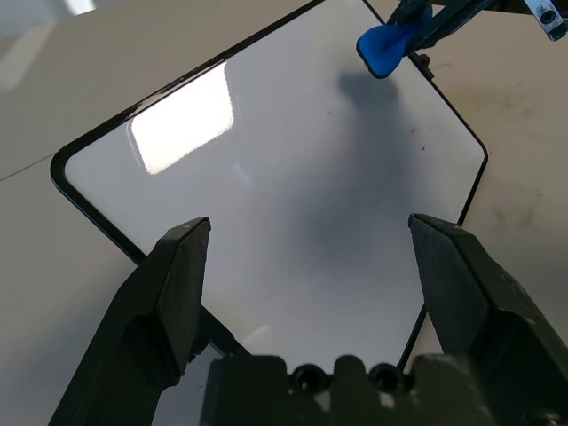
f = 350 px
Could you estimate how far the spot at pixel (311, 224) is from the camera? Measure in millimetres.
207 millimetres
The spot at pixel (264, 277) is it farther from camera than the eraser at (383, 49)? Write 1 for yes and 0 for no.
0
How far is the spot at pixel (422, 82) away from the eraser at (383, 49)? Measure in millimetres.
58 millimetres
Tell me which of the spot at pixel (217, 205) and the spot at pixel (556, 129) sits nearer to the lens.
the spot at pixel (217, 205)
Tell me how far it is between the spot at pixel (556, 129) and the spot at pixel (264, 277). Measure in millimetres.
338 millimetres
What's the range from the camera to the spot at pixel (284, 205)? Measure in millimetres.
203 millimetres
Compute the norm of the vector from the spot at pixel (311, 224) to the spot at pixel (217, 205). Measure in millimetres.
57 millimetres
